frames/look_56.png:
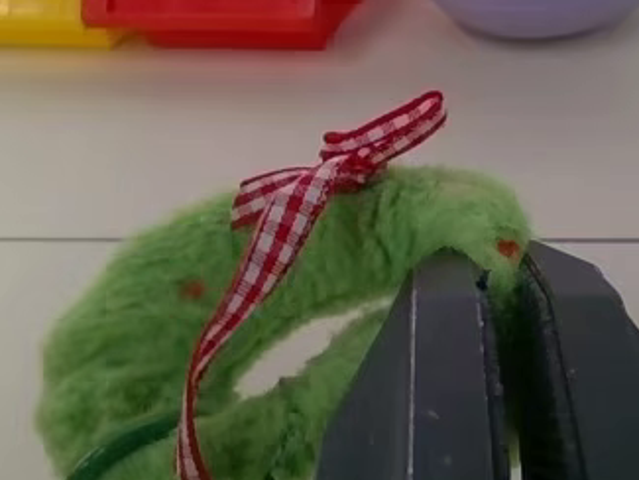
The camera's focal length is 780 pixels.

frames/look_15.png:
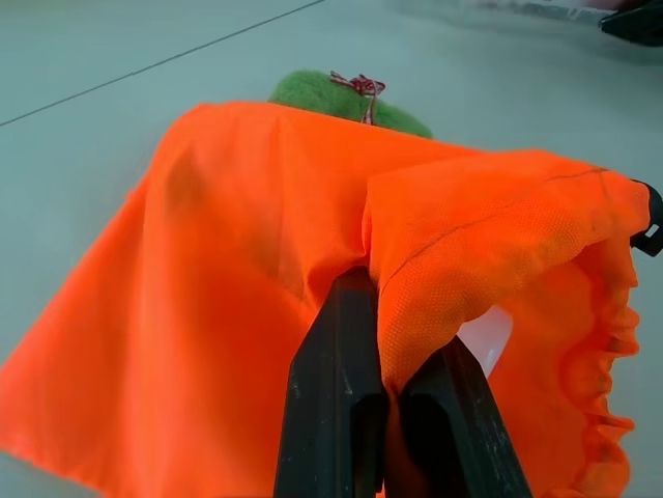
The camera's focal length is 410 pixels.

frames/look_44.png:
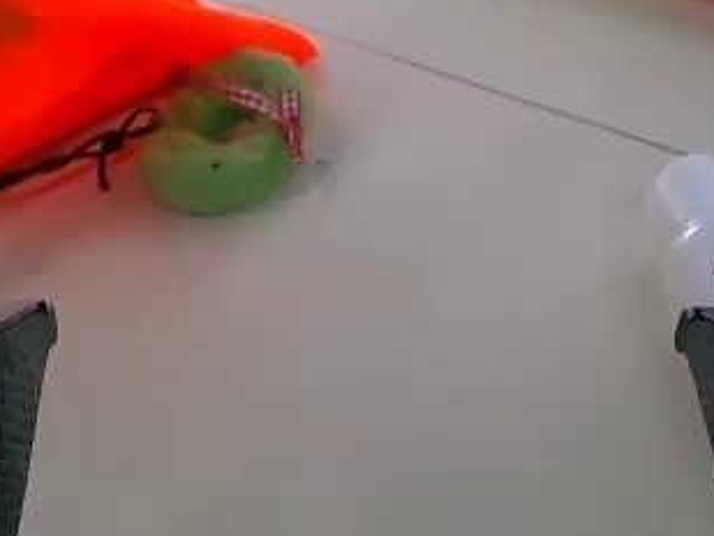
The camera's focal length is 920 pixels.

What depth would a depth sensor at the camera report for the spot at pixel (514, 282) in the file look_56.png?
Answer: 0.088 meters
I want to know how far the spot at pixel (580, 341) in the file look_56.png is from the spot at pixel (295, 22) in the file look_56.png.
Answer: 0.320 meters
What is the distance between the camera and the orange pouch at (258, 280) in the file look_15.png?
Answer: 0.115 meters
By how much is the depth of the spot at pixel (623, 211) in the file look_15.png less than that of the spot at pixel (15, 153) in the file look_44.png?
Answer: 0.223 meters
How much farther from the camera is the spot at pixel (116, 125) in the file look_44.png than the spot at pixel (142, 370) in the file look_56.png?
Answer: 0.220 meters
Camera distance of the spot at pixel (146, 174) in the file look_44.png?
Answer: 0.306 meters
